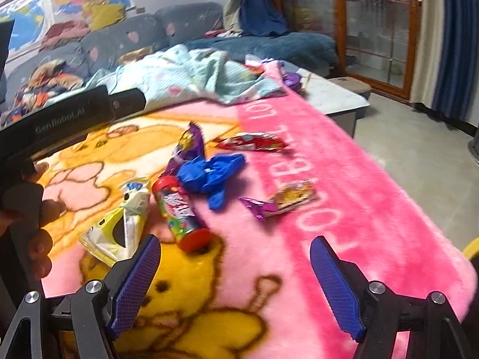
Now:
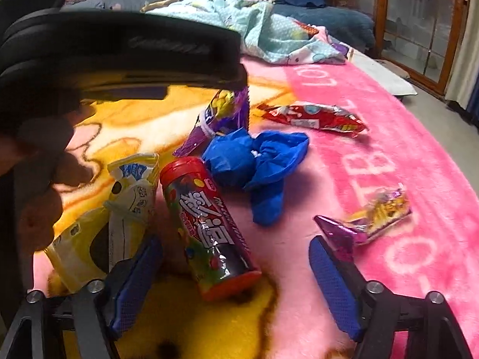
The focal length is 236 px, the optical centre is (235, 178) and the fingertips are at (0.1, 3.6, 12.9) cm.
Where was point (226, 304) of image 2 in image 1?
[194, 254]
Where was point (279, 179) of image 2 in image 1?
[219, 181]
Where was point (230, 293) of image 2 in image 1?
[196, 248]
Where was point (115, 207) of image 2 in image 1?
[126, 207]
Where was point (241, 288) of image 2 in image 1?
[202, 245]
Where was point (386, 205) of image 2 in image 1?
[295, 190]
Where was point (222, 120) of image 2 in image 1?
[188, 152]
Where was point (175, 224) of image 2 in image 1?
[162, 212]
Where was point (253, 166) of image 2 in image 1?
[206, 177]
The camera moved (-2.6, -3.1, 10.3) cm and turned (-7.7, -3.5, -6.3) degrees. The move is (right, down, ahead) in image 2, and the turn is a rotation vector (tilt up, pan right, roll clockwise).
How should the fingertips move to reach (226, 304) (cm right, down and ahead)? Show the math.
Match in image 1: (194, 254)
Lens distortion: large, but it has little effect on this depth
Corrected for the turn = (194, 254) rotated by (7.7, 3.5, 6.3) degrees = (204, 216)
Shift in y = 216 − 304 = -88 px
Pixels from centre = 216 − 178 = 38 px
Depth = (focal length × move down − pixels from centre × move ahead) / shift = (236 × (-3.1) − 38 × 10.3) / (-88) = (-731.6 − 391.4) / (-88) = -1123 / (-88) = 12.8 cm
Right of the camera ≈ -0.5 cm
Down from the camera ≈ 7.6 cm
Offset = (right, down, depth) − fingertips = (-0.5, 7.6, 12.8) − (0.1, 3.6, 12.9) = (-0.6, 4.0, -0.1) cm
Would closing now pinch that exact spot? no
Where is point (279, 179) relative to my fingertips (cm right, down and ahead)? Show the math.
Match in image 1: (219, 181)
Lens distortion: small
Corrected for the turn = (219, 181) rotated by (7.7, 3.5, 6.3) degrees = (235, 148)
Shift in x = 235 − 279 = -44 px
Pixels from centre = 235 − 235 = 0 px
Depth = (focal length × move right − pixels from centre × move ahead) / shift = (236 × (-2.6) − 0 × 10.3) / (-44) = (-613.6 − 0) / (-44) = -613.6 / (-44) = 13.9 cm
Right of the camera = (x − centre x) × depth / focal length = (279 − 235) × 13.9 / 236 = 2.6 cm
Down from the camera = (y − centre y) × depth / focal length = (179 − 178) × 13.9 / 236 = 0.1 cm
Offset = (right, down, depth) − fingertips = (2.6, 0.1, 13.9) − (0.1, 3.6, 12.9) = (2.5, -3.5, 1.0) cm
Would closing now pinch that exact spot? no
